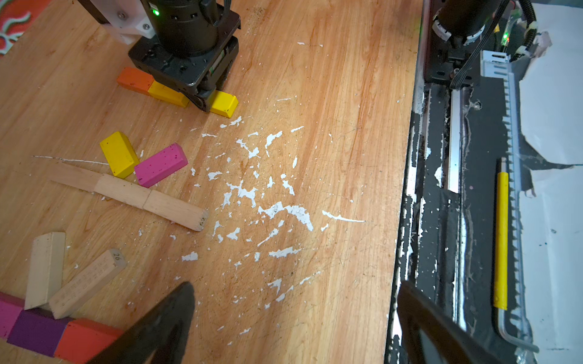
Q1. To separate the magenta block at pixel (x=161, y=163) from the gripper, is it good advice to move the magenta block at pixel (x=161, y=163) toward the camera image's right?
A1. no

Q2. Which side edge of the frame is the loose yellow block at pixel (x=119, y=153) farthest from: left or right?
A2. right

